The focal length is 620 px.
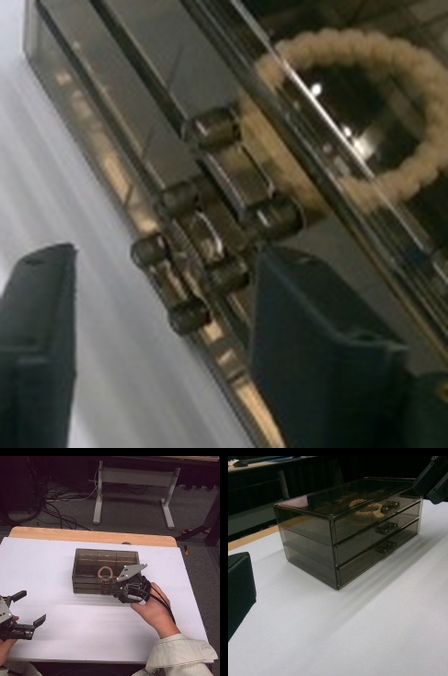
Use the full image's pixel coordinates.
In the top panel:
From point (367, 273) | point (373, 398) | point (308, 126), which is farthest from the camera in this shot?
point (308, 126)

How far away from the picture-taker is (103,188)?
0.753 ft

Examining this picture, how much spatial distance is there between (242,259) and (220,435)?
0.069 m

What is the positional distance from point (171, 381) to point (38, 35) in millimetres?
136

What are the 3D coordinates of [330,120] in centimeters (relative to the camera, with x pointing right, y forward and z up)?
(2.1, 13.4, 2.1)

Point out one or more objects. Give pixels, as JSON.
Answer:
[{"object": "cream-white beaded bracelet", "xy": [367, 115]}]

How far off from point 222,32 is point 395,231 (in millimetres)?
58

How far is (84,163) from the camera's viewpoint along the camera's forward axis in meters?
0.232

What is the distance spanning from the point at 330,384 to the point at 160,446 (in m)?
0.134

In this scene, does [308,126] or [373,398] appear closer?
[373,398]

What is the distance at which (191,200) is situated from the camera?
17.3 cm

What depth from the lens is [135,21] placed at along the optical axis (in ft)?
0.547

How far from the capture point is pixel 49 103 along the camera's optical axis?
24.0 centimetres

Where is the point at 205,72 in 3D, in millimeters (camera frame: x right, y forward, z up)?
(-5, 150, 36)

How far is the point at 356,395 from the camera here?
0.074 metres

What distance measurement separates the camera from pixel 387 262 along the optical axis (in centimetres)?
11.3

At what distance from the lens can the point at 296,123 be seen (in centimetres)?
13.2

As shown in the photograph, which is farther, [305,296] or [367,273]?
[367,273]
